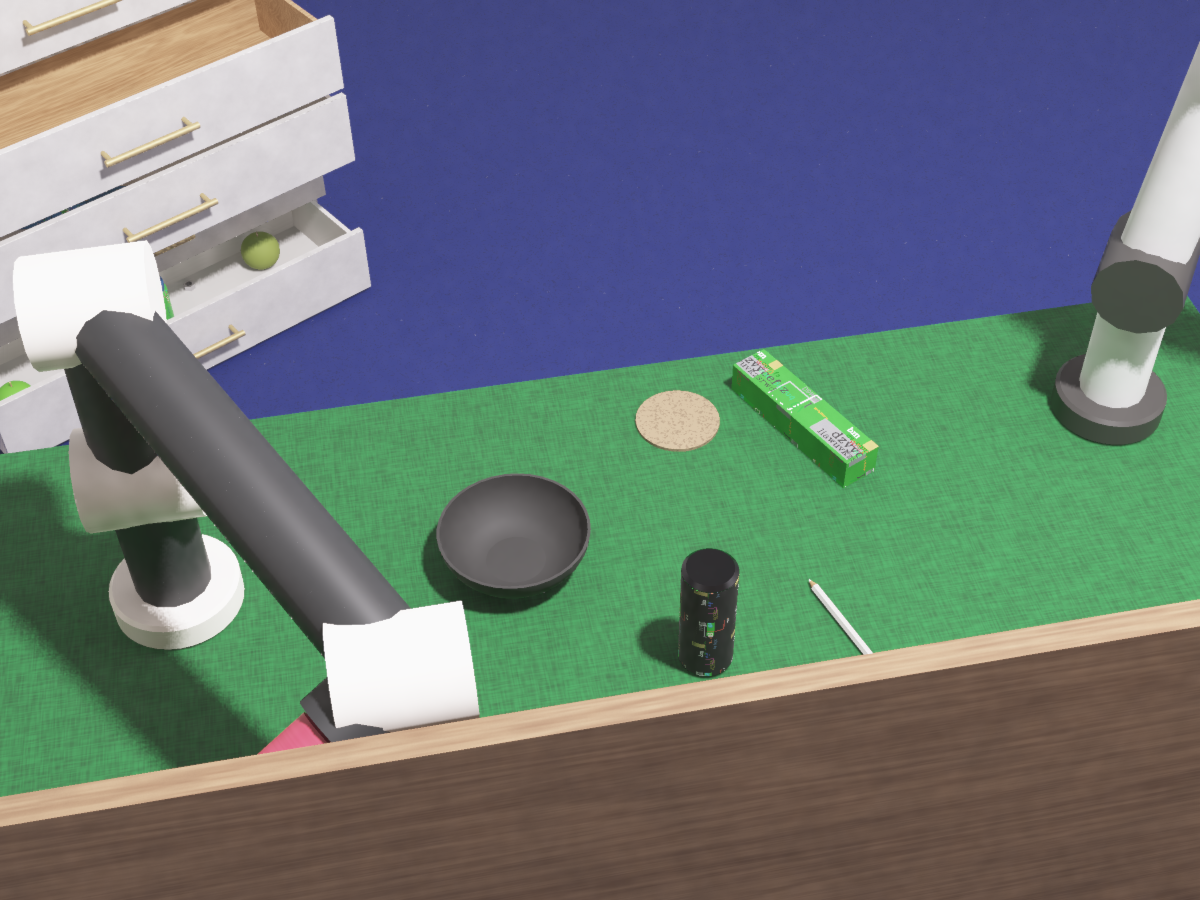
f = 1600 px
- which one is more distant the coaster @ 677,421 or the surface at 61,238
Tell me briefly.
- The surface at 61,238, by depth.
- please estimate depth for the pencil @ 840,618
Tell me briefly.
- Looks like 5.2 feet.
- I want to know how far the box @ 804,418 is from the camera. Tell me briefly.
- It's about 5.7 feet away.
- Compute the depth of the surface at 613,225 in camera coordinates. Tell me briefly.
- I'd estimate 10.3 feet.
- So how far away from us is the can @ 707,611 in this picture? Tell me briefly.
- The can @ 707,611 sits about 4.8 feet away.
